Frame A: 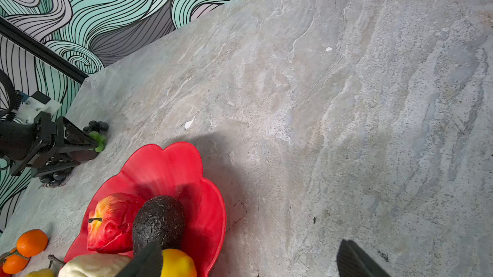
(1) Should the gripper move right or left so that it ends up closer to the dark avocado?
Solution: left
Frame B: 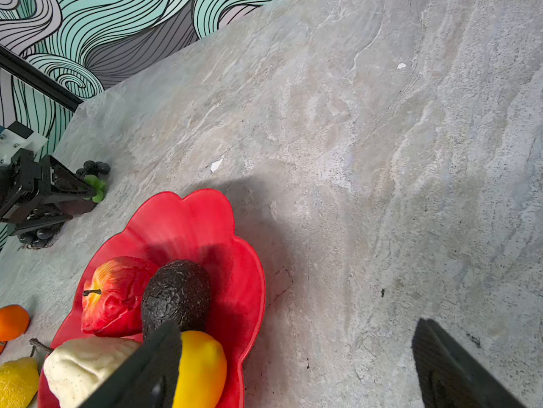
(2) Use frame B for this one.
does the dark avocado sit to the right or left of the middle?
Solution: left
